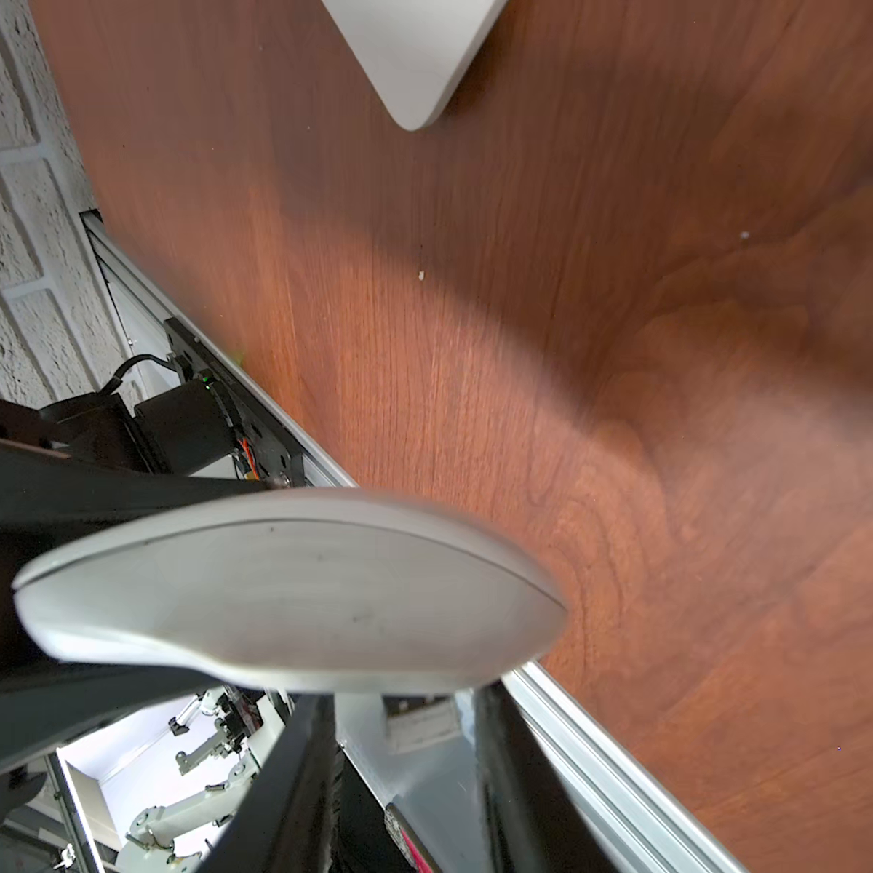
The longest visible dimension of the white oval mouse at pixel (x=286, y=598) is 10.1 centimetres.
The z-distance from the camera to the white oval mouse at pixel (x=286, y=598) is 8.1 centimetres.
